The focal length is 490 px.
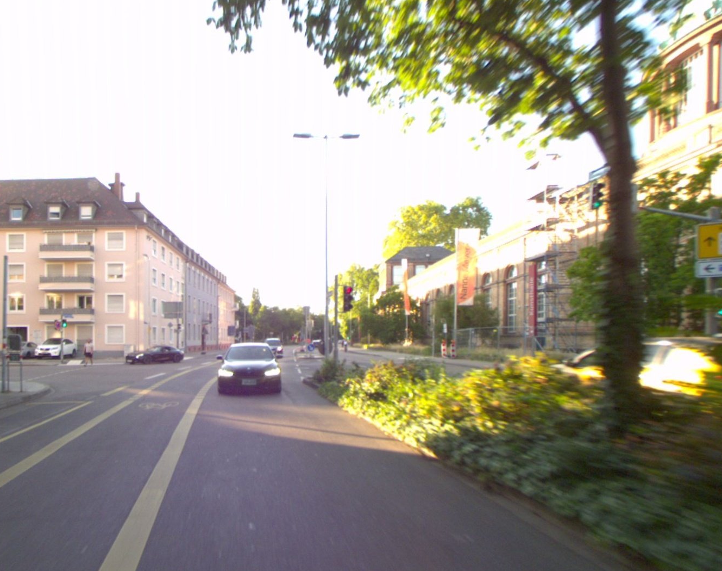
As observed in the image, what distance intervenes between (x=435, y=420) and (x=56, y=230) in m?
40.9

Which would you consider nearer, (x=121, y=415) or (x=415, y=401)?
(x=415, y=401)

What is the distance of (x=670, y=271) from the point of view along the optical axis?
23.0 metres

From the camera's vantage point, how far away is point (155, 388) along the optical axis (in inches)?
628

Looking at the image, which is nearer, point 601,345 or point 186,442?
point 601,345

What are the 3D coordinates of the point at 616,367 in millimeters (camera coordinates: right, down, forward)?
(2069, 741, 4909)

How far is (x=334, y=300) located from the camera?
1595 centimetres

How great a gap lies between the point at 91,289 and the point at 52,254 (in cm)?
433

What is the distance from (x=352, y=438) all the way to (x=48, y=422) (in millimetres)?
6598

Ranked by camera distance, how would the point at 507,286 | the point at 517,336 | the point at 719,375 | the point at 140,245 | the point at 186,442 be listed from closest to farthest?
the point at 719,375 → the point at 186,442 → the point at 140,245 → the point at 517,336 → the point at 507,286

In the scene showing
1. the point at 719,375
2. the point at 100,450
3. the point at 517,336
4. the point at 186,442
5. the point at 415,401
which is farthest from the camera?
the point at 517,336

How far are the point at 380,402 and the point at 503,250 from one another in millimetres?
39758

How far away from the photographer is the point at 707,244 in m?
19.0

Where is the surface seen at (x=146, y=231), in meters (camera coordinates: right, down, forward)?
(-18.34, -4.78, 39.75)

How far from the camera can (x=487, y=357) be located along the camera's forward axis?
35843mm

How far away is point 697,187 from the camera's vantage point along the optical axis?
23708 mm

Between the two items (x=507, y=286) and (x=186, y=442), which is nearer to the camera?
(x=186, y=442)

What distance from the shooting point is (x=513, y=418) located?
634 centimetres

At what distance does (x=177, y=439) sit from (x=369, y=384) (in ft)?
13.5

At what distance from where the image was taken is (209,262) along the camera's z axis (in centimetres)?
7250

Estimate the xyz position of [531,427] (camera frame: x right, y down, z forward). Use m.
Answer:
(1.76, 1.58, 5.95)

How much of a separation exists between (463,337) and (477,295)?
3.73 metres

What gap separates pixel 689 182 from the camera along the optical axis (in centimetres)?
2781
